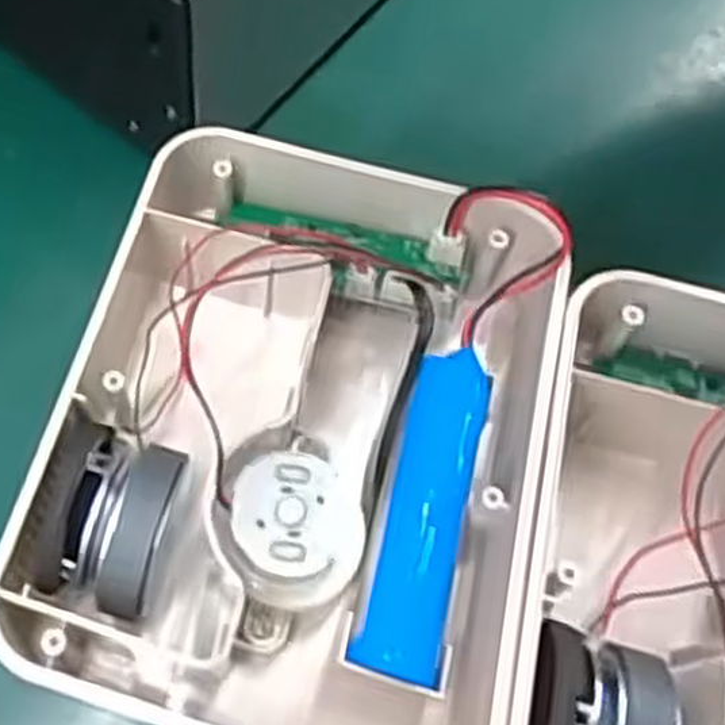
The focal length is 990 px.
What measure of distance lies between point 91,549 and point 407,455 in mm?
72

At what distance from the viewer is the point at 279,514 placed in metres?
0.211

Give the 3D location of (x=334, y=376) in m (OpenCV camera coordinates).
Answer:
(-0.008, 0.003, 0.259)

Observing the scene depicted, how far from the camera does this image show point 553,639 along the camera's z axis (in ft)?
0.718

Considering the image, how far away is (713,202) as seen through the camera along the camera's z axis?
34.1 centimetres

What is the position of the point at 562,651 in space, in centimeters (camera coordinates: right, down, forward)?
(3.7, 5.4, 21.8)

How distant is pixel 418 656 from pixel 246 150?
0.389 feet

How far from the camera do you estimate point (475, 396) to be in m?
0.238

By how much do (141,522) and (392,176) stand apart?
9.9 centimetres

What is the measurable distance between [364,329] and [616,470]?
6.7 centimetres

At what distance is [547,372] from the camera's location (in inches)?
9.29

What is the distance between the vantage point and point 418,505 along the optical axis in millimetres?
231

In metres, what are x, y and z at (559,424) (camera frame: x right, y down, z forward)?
(0.042, 0.012, 0.235)

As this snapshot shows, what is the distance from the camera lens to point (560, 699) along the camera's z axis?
0.700ft

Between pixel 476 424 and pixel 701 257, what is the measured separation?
132mm

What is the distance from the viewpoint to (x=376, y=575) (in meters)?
0.223

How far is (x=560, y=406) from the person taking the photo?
236 mm
